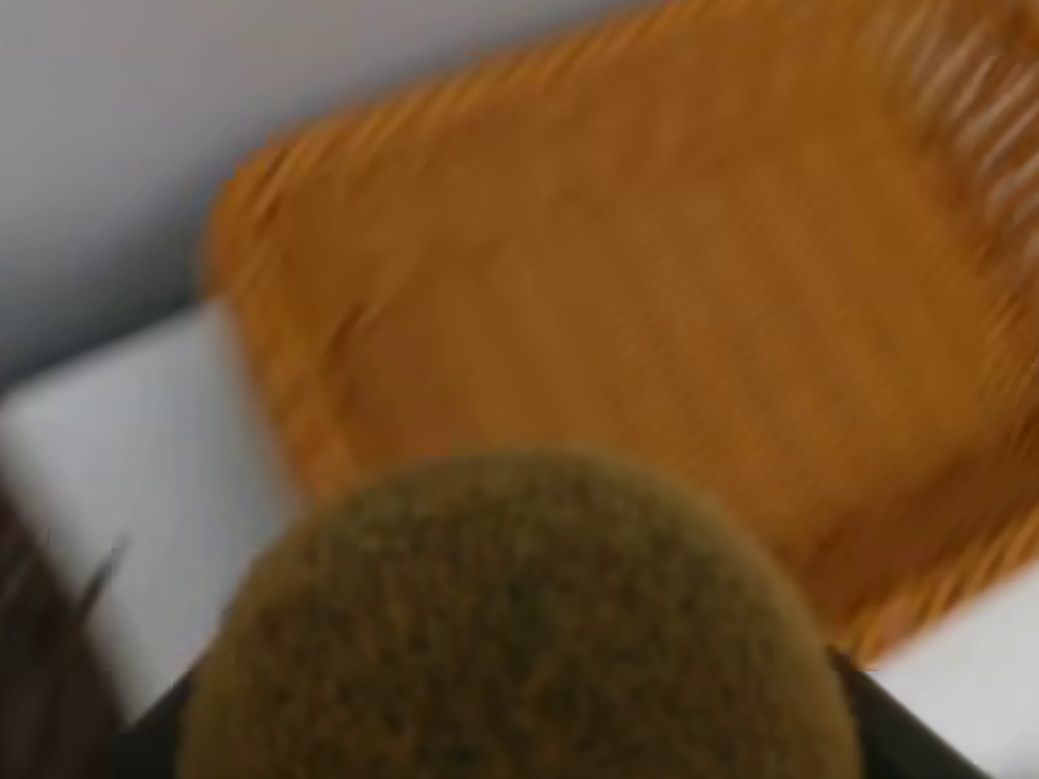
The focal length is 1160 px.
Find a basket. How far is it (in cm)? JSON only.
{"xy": [753, 235], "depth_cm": 42.1}
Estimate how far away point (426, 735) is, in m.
0.073
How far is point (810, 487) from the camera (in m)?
0.394
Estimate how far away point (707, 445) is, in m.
0.393
